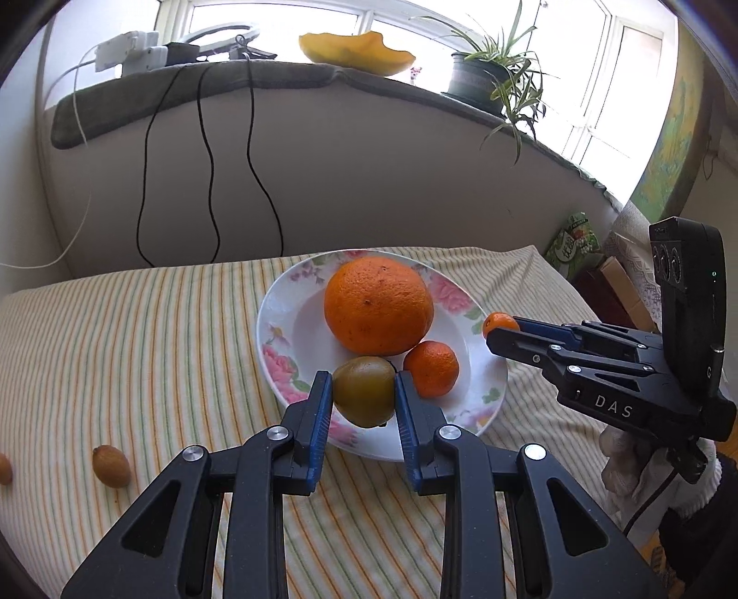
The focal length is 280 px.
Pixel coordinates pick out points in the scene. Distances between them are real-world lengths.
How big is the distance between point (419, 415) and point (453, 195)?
48.9 cm

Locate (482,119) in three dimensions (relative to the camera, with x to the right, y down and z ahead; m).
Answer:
(0.203, -0.320, 0.376)

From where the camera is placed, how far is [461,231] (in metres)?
0.560

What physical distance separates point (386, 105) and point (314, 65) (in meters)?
0.118

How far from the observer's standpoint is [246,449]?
2.71 inches

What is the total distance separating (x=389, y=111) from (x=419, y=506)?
0.442 meters

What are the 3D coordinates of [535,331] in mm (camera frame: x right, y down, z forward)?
(120, 17, 171)

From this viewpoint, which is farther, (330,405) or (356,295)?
(356,295)

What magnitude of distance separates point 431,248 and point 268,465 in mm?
319

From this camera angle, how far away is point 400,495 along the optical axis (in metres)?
0.137

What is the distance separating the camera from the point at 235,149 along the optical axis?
0.292 metres

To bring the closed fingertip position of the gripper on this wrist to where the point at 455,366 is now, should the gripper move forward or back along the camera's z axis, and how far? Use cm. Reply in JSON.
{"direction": "forward", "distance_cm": 4.0}

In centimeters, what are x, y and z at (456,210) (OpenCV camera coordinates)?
(18.3, -18.8, 51.5)

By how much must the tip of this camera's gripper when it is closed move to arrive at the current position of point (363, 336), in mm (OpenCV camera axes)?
(0, -17, 35)

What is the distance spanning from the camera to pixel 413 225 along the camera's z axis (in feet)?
1.659

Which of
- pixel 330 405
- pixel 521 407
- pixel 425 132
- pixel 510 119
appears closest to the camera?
pixel 330 405

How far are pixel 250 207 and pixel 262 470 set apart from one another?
0.382 meters

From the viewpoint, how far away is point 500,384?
0.172 meters

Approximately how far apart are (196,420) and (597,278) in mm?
913

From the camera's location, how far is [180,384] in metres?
0.153

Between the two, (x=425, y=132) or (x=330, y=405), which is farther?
(x=425, y=132)

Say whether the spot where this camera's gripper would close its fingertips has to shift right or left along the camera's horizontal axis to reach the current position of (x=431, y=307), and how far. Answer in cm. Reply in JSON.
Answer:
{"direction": "right", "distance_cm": 4.3}

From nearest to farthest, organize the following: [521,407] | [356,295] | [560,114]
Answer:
[356,295], [521,407], [560,114]

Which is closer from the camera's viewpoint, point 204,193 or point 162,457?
point 162,457

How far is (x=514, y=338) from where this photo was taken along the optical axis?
156 millimetres

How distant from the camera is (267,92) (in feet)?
0.854

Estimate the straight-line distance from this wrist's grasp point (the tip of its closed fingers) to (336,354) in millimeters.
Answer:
69
